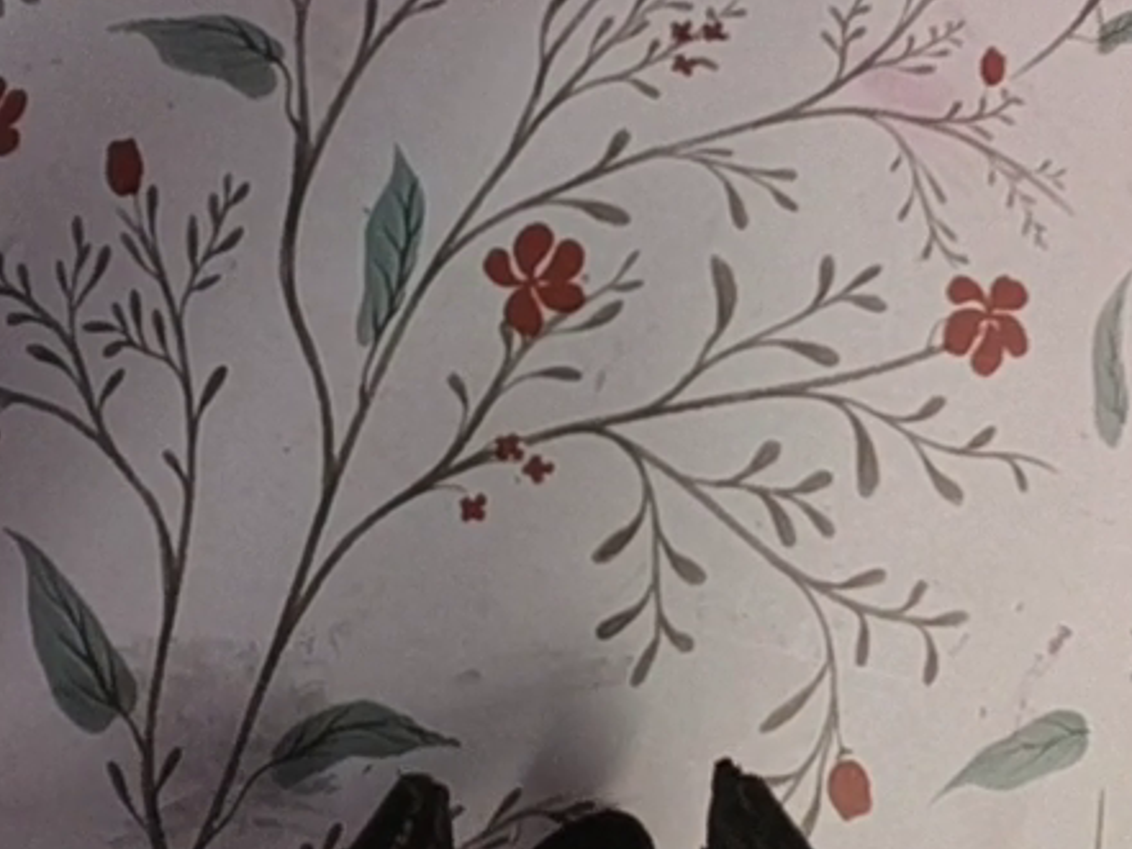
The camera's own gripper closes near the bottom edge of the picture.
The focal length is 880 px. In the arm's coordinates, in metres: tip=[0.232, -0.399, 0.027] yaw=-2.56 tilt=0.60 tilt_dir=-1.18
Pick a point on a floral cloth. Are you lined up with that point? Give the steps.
Floral cloth: at (843, 150)
Spot straight below the gripper: (560, 755)
Offset right in the image ≈ 0.045 m
Offset up in the image ≈ 0.092 m
Image right, in the arm's axes = (cos(yaw), sin(yaw)) = (cos(-2.56), sin(-2.56)) = (-0.836, -0.549)
Image up, in the arm's axes = (-sin(yaw), cos(yaw)) = (0.549, -0.836)
Move = offset right · image right + offset up · image up = 0.045 · (-0.836, -0.549) + 0.092 · (0.549, -0.836) = (0.013, -0.102) m
New position = tip + move = (0.232, -0.399) + (0.013, -0.102) = (0.245, -0.501) m
Length of the move = √(0.013² + (-0.102)²) = 0.103 m
Lined up (within 0.02 m)? 0.103 ≥ 0.02, so no
